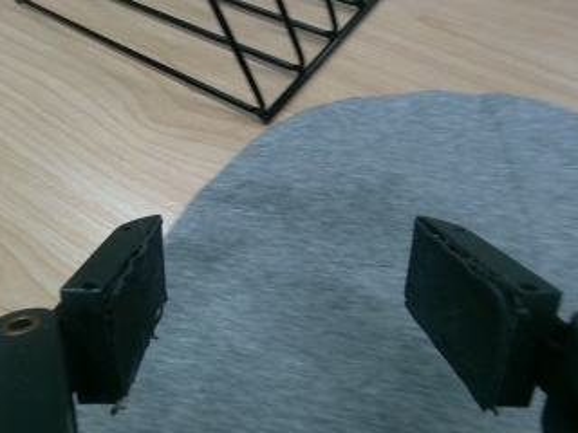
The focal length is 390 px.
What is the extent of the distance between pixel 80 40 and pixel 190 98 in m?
0.084

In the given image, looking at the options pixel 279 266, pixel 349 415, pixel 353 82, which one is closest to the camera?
pixel 349 415

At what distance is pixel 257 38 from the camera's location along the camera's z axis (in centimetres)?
20.8

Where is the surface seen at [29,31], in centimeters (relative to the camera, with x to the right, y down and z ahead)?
(-15.1, -10.8, 21.4)

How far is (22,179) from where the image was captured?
0.533 feet

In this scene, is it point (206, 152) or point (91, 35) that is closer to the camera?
point (206, 152)

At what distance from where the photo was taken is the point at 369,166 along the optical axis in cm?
15.2

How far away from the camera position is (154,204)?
0.514 feet

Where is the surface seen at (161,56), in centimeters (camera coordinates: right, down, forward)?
(-6.7, -8.5, 20.2)

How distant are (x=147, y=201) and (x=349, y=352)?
9.7cm

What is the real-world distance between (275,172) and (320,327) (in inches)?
2.30

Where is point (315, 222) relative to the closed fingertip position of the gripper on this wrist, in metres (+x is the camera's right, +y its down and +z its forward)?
(0.011, -0.004, 0.031)

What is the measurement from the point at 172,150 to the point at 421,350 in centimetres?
12.5

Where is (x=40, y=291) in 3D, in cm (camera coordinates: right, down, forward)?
(-9.3, 2.8, 13.8)

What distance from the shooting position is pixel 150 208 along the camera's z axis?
0.511ft

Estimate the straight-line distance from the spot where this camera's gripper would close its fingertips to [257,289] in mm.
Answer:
30

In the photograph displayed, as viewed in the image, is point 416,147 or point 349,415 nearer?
point 349,415

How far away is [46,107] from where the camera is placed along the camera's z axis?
18.4cm

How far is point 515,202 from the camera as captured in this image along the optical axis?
0.149 metres

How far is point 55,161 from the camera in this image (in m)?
0.168

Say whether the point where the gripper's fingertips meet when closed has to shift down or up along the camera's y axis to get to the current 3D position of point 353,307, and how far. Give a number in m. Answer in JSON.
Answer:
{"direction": "down", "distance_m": 0.023}

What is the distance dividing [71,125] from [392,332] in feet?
0.546

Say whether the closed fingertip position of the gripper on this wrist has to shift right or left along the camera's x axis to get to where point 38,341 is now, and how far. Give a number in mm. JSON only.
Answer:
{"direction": "left", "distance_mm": 36}

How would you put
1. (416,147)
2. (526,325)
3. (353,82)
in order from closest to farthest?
1. (526,325)
2. (416,147)
3. (353,82)

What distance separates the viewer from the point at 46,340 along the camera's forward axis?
57mm

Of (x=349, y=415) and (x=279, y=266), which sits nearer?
(x=349, y=415)

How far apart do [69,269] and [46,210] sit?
3.2 cm
